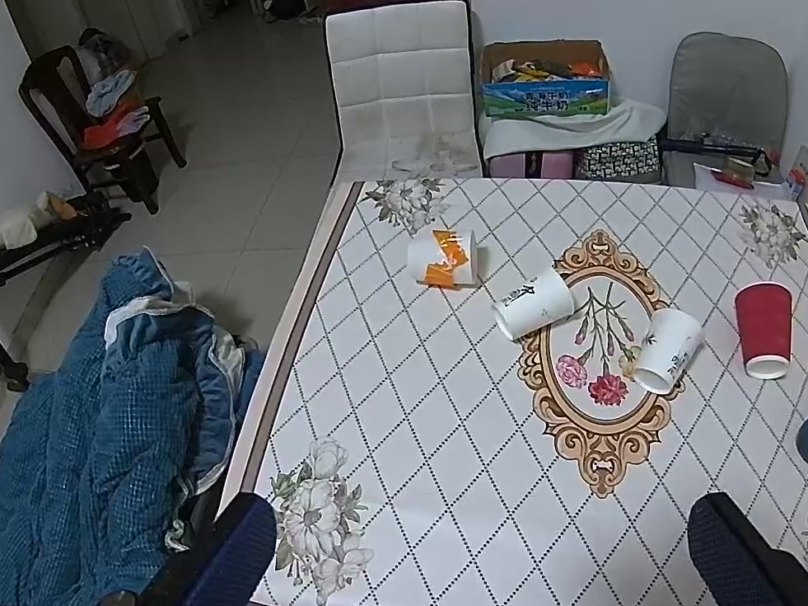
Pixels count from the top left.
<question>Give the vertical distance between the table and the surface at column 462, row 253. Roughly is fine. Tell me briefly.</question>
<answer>The surface at column 462, row 253 is 7 cm above the table.</answer>
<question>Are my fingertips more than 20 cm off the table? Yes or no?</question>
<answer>Yes</answer>
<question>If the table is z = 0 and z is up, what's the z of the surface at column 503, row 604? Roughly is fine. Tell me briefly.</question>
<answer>The surface at column 503, row 604 is 0 cm above the table.</answer>
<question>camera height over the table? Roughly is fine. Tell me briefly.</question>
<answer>The camera is 56 cm above the table.</answer>
